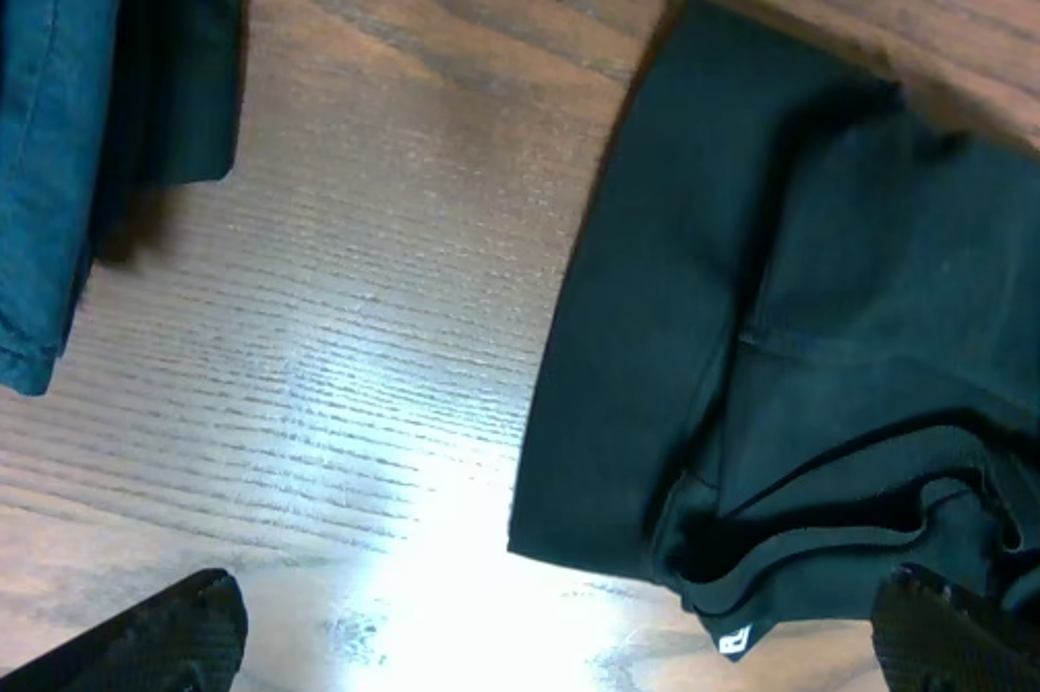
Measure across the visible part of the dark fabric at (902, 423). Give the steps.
Physical span ~ 19.7 cm
Edge pixels: (817, 616), (1022, 156)
Apparent span = sqrt((1022 - 817)**2 + (616 - 156)**2) = 504 px
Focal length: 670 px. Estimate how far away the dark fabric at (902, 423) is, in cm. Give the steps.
Depth = focal length * physical span / apparent span = 670 * 19.7 / 504 = 26.2 cm
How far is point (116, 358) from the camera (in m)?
0.234
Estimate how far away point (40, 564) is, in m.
0.253
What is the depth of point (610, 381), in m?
0.252
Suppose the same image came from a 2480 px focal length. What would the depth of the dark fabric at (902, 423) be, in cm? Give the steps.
Depth = focal length * physical span / apparent span = 2480 * 19.7 / 504 = 96.9 cm
